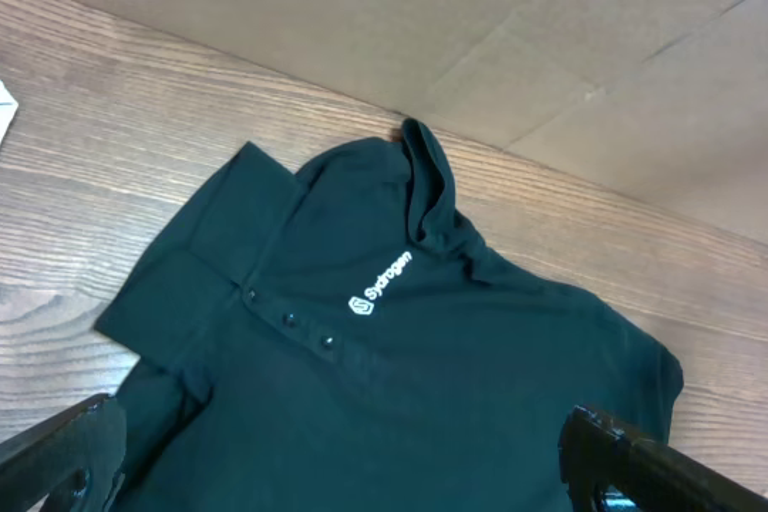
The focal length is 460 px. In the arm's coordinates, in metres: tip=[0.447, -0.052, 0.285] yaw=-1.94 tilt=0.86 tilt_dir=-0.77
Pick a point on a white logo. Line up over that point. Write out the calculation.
White logo: pixel (361, 305)
Where the gripper would land: (180, 409)
Offset right in the image ≈ 0.147 m
Offset up in the image ≈ 0.094 m
Image right, in the arm's axes = (cos(yaw), sin(yaw)) = (cos(-1.94), sin(-1.94)) = (-0.361, -0.933)
Image up, in the arm's axes = (-sin(yaw), cos(yaw)) = (0.933, -0.361)
Move = offset right * image right + offset up * image up = 0.147 * (-0.361, -0.933) + 0.094 * (0.933, -0.361) = (0.035, -0.171) m
Goal = tip + move = (0.447, -0.052) + (0.035, -0.171) = (0.482, -0.223) m
Length of the move = sqrt(0.035^2 + (-0.171)^2) = 0.175 m
Already lined up (within 0.02 m)? 0.175 >= 0.02, so no
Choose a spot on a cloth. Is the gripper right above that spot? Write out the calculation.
Cloth: pixel (367, 369)
Where the gripper would land: (180, 409)
Offset right in the image ≈ 0.156 m
Offset up in the image ≈ 0.037 m
Image right, in the arm's axes = (cos(yaw), sin(yaw)) = (cos(-1.94), sin(-1.94)) = (-0.361, -0.933)
Image up, in the arm's axes = (-sin(yaw), cos(yaw)) = (0.933, -0.361)
Move = offset right * image right + offset up * image up = 0.156 * (-0.361, -0.933) + 0.037 * (0.933, -0.361) = (-0.022, -0.159) m
Goal = tip + move = (0.447, -0.052) + (-0.022, -0.159) = (0.425, -0.211) m
Length of the move = sqrt((-0.022)^2 + (-0.159)^2) = 0.161 m
Lined up (within 0.02 m)? 0.161 >= 0.02, so no
